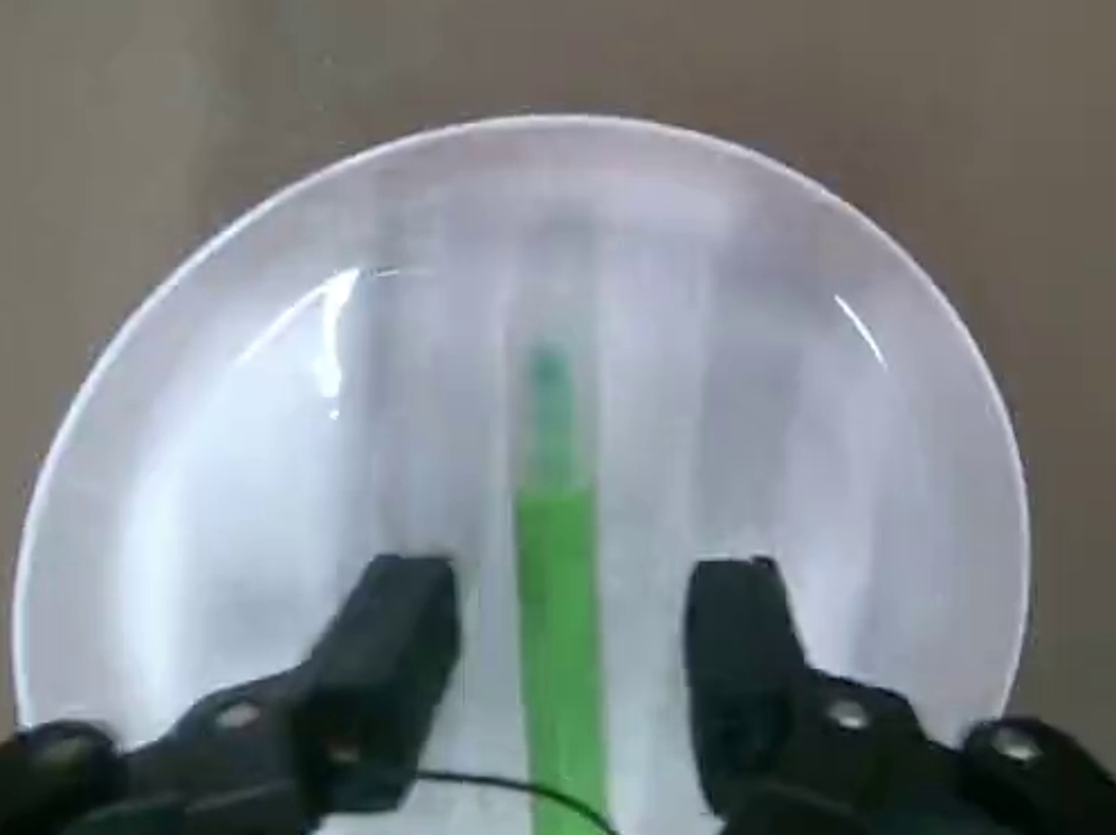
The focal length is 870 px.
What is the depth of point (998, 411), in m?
0.169
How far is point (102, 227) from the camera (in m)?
0.156
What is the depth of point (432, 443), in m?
0.168
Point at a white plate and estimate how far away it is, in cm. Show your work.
Pixel: (297, 411)
Edges: (93, 373), (1027, 560)
Size in pixels = √((1027 − 93)² + (560 − 373)²) = 953 px
Real size ≈ 17.8 cm
Depth = focal length × real size / size in pixels = 870 × 17.8 / 953 = 16.2 cm
